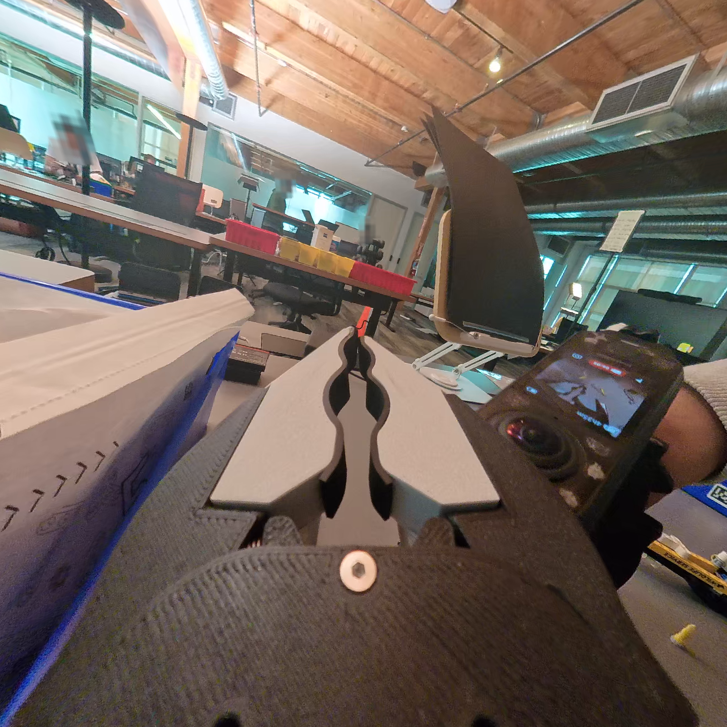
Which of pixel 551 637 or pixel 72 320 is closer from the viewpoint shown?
pixel 551 637

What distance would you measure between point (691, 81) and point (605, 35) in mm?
1200

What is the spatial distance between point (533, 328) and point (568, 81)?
3955mm

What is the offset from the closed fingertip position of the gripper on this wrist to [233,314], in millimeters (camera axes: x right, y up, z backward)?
(-97, 22, -73)

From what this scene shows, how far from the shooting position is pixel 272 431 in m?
0.08

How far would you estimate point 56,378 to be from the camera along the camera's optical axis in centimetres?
9.0

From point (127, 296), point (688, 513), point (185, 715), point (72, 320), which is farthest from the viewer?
point (688, 513)

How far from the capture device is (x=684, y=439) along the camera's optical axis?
167mm

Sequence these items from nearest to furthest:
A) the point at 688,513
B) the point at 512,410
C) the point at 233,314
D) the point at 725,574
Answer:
the point at 512,410, the point at 233,314, the point at 725,574, the point at 688,513

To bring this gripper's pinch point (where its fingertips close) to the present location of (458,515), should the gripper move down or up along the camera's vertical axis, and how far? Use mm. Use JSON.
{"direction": "down", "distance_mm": 46}

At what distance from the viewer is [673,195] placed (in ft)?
13.55

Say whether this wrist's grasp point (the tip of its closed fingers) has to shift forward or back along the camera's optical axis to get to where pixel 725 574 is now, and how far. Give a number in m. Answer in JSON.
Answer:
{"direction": "forward", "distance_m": 0.150}

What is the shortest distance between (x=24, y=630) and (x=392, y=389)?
145 millimetres

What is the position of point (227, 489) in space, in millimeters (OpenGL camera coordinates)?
(-30, -28, -67)

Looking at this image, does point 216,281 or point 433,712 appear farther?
point 216,281

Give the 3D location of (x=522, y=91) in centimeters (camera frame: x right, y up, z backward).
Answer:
(203.2, 347.7, -389.2)

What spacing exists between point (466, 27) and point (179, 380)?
489.7cm

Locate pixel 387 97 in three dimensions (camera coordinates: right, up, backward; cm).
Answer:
(36.5, 410.1, -471.0)

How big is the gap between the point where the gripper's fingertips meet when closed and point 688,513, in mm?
647

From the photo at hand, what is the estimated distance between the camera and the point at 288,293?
2.44 m

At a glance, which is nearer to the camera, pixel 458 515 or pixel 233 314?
pixel 458 515

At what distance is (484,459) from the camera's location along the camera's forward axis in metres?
0.07

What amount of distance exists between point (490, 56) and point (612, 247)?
9.228ft

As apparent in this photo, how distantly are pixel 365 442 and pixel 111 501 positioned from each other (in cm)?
27.7

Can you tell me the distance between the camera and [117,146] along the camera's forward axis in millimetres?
4973

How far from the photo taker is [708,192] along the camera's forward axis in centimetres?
381.6

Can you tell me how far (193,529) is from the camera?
2.35 inches
